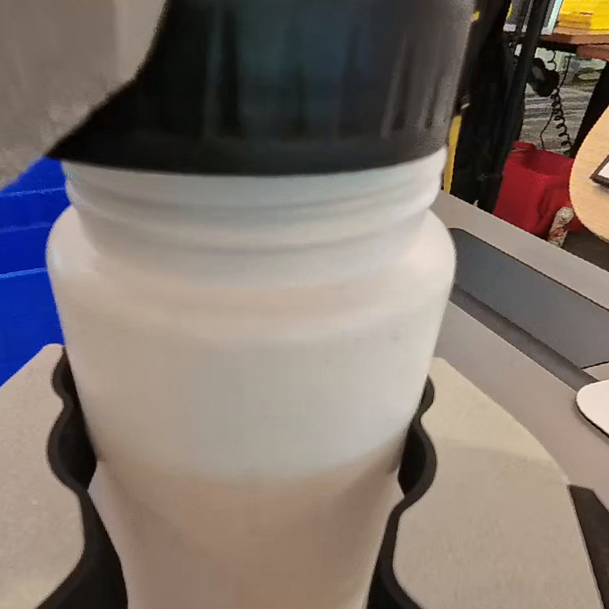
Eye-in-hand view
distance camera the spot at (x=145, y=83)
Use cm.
6
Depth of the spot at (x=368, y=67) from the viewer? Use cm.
6
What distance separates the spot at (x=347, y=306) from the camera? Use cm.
8
